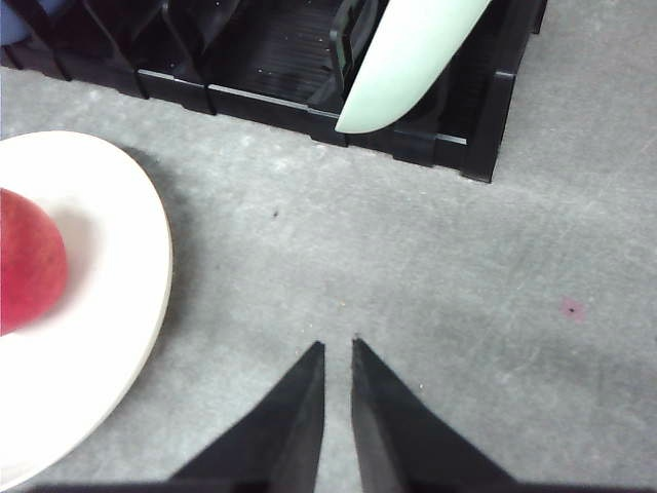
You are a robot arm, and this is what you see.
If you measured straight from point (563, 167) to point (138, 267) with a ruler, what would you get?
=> 23.4 cm
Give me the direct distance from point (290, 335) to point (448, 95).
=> 13.8 cm
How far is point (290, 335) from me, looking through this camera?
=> 23.4 cm
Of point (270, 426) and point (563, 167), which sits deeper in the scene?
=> point (563, 167)
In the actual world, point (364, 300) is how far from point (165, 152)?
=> 16.1 cm
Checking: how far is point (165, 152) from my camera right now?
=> 29.4 cm
